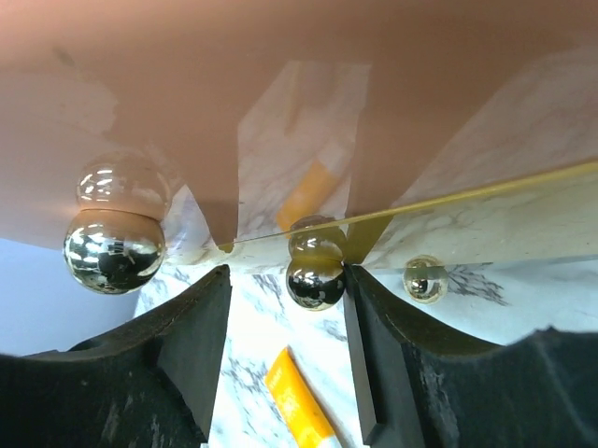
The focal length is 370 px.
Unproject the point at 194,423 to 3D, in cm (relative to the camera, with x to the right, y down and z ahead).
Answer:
(-2.9, 5.4, 9.9)

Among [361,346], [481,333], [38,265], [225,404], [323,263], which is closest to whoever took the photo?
[361,346]

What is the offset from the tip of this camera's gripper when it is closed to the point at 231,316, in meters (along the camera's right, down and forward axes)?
(-0.076, 0.085, 0.275)

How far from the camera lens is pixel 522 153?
7.5 cm

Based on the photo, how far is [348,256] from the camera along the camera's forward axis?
0.15 metres

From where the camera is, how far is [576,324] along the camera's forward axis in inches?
7.37

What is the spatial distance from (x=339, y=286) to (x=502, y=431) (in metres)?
0.10

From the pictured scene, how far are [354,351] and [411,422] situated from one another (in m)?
0.06

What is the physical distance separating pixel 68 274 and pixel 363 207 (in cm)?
67.3

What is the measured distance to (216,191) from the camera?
0.10 m

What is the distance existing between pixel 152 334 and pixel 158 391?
1.2 cm

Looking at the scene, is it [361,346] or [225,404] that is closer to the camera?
[361,346]

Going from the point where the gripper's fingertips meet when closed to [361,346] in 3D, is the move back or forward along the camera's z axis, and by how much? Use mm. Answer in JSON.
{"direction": "back", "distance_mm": 39}

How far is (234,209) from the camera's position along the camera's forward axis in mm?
108

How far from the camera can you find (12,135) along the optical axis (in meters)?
0.07

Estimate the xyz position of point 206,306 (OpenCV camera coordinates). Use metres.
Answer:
(-0.029, 0.024, 0.112)

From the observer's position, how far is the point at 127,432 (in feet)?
0.22

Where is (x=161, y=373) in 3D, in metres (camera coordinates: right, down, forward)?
(-0.030, 0.031, 0.076)

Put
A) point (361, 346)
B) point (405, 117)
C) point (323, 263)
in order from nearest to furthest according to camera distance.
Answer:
point (405, 117), point (361, 346), point (323, 263)

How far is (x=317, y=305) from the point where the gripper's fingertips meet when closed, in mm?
18

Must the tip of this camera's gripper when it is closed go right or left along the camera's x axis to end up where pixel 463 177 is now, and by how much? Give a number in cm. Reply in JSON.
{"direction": "right", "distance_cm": 4.4}

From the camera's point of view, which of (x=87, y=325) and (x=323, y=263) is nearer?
(x=323, y=263)

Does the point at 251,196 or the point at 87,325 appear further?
the point at 87,325

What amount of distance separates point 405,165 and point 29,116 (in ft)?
0.25

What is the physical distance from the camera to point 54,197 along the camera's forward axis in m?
0.10

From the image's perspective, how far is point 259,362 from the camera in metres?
0.38
